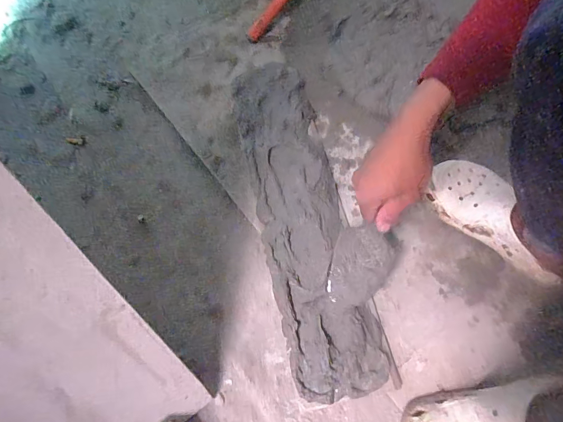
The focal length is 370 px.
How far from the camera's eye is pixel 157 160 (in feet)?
2.169

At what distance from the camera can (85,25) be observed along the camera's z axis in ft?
2.633

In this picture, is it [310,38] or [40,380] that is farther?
[310,38]

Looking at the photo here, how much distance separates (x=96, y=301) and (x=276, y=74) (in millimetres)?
543

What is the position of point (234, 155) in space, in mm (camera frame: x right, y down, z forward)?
(-82, -97, 637)

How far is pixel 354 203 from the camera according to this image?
600 millimetres

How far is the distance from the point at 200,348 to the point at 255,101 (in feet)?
1.430

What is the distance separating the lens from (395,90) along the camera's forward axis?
667 millimetres

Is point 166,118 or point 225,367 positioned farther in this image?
point 166,118

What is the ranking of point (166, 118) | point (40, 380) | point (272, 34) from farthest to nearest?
point (272, 34)
point (166, 118)
point (40, 380)

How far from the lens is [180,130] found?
68.6 centimetres

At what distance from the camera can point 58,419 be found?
1.231 ft

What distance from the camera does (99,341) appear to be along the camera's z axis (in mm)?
357

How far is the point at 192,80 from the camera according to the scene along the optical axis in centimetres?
71.1

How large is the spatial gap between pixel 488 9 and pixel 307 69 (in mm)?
408

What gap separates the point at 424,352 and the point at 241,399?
26.0 centimetres

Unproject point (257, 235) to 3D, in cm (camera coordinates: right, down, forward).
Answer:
(-3.8, 3.8, 58.7)

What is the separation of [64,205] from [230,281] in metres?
0.323

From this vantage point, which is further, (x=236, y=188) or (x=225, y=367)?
(x=236, y=188)

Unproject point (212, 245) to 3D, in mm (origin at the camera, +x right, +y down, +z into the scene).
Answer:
(-111, 55, 589)

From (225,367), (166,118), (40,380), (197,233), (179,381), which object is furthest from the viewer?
(166,118)

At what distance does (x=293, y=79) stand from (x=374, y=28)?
183 millimetres

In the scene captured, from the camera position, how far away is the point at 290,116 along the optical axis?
66.1 cm
